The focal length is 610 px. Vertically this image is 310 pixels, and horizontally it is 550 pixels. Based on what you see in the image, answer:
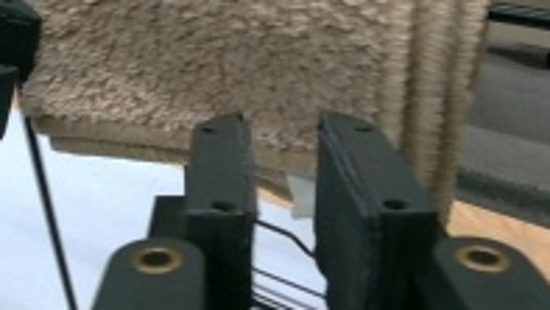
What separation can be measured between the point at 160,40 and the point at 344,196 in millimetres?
94

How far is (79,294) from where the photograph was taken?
402mm

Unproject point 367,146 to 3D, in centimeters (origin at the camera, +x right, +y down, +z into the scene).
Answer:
(1.3, -0.1, 9.1)

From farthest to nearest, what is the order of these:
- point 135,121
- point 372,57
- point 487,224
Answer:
point 487,224
point 135,121
point 372,57

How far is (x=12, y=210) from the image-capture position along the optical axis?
0.468 meters

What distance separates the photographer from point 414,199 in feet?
0.253

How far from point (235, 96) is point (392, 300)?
9.1cm

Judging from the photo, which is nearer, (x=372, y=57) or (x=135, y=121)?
(x=372, y=57)

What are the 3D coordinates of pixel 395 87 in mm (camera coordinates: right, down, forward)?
(28, -16, 144)

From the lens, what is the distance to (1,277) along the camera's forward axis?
41.2 centimetres

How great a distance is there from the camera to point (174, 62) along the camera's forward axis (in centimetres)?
16.1

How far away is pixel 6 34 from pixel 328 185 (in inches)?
4.57

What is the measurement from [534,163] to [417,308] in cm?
156.3

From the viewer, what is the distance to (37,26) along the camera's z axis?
0.544ft

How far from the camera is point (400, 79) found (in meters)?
0.143

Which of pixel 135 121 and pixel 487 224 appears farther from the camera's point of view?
pixel 487 224

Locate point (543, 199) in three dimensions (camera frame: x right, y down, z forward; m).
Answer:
(0.597, 0.098, 1.413)

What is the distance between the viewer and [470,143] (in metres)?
1.579

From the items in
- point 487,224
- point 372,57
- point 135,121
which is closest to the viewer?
point 372,57

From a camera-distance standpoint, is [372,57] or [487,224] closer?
[372,57]

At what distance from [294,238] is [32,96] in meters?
0.306

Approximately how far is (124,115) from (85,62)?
0.75 inches

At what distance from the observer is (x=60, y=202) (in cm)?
47.7
